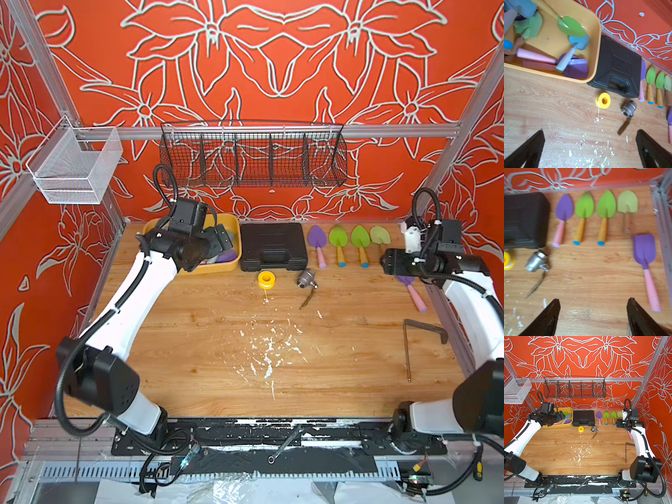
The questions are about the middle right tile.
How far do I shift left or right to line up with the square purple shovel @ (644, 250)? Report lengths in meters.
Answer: 0.161m to the right to line up with the square purple shovel @ (644, 250).
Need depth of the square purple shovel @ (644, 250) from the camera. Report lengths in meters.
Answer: It's about 0.301m away.
